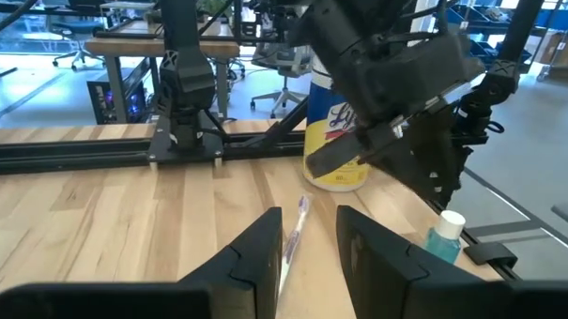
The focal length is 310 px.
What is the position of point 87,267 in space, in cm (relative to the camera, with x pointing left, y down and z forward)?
(21.5, 11.9, 32.9)

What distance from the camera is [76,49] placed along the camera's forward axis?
3.982m

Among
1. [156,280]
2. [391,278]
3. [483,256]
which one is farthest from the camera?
[483,256]

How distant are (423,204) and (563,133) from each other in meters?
3.791

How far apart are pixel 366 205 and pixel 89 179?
0.433m

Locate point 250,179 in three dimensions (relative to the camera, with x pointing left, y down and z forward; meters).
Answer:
(0.056, 0.033, 0.501)

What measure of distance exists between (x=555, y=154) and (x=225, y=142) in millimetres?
3298

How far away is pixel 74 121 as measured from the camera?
8.739 ft

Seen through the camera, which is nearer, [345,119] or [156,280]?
[156,280]

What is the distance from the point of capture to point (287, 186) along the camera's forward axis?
0.490 meters

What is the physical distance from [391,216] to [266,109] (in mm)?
2688

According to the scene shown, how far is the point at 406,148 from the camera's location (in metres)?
0.260

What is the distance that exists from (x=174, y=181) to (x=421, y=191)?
14.39 inches

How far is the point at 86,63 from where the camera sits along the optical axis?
4237 mm

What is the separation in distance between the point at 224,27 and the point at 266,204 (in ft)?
5.622

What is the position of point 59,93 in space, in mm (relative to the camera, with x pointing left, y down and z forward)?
(2417, -713, 3247)

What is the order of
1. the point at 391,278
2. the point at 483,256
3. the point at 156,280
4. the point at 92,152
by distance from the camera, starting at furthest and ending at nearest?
the point at 92,152 > the point at 483,256 > the point at 156,280 > the point at 391,278

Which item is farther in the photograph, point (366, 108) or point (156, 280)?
point (156, 280)

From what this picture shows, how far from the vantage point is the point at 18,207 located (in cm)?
40.7

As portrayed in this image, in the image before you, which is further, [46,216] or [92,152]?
[92,152]

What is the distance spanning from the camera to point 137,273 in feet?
1.072

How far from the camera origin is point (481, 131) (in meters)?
0.658

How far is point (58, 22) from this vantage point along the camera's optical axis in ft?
12.005
